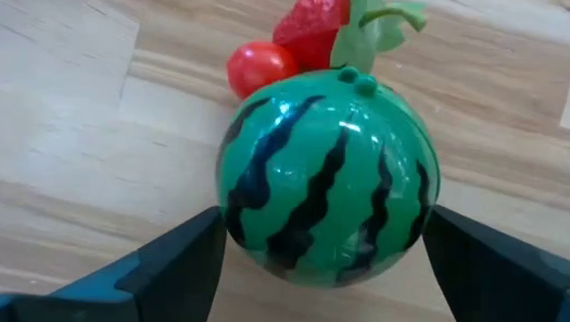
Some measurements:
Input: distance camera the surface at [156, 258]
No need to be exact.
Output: The camera is 3in from the surface at [156, 258].
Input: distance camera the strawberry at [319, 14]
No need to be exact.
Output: The camera is 4in from the strawberry at [319, 14].
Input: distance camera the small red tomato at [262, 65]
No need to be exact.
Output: The camera is 5in from the small red tomato at [262, 65].
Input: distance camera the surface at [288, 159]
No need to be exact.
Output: The camera is 3in from the surface at [288, 159].
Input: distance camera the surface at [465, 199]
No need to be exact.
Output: The camera is 5in from the surface at [465, 199].
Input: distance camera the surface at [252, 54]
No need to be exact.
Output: The camera is 5in from the surface at [252, 54].
